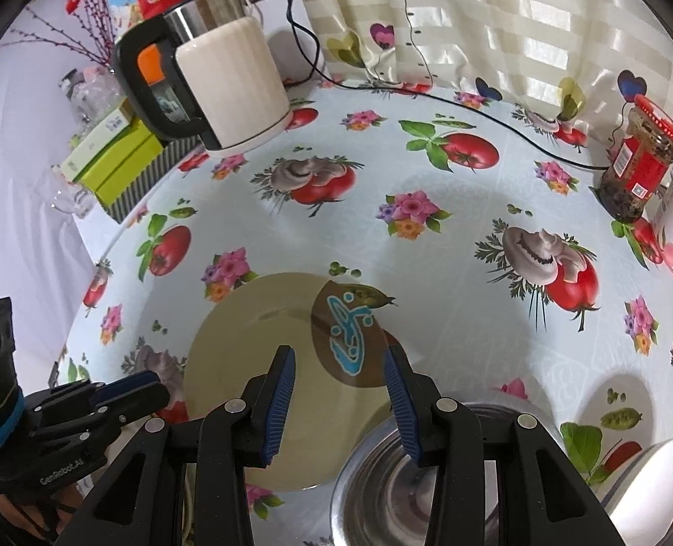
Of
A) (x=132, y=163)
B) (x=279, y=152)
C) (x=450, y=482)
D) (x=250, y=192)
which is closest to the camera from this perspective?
(x=450, y=482)

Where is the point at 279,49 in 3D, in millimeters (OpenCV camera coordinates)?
(-107, -421, 386)

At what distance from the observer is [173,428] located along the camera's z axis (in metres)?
0.06

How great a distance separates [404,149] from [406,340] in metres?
0.21

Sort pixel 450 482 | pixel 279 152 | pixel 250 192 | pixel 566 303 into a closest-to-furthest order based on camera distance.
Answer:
1. pixel 450 482
2. pixel 566 303
3. pixel 250 192
4. pixel 279 152

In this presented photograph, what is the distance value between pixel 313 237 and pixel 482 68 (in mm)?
330

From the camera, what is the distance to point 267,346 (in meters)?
0.19

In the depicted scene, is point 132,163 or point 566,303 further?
point 132,163

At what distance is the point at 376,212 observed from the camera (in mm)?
234

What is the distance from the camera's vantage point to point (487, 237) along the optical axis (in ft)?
0.65

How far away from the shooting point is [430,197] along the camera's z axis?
23.1 centimetres

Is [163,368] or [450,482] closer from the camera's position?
[450,482]

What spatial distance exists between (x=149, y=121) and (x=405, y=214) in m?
0.30

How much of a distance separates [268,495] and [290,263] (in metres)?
0.18

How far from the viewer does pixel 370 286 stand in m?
0.20

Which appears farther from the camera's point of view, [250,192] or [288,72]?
[288,72]

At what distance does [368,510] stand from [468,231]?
0.21 meters

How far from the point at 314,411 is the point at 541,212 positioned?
0.25 metres

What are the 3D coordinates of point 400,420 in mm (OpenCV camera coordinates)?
(22, 51, 84)

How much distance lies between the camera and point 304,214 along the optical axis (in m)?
0.25

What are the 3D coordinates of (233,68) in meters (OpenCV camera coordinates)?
(-0.121, -0.244, 0.245)

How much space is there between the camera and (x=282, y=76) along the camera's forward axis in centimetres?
43.6

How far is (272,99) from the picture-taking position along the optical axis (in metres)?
0.31
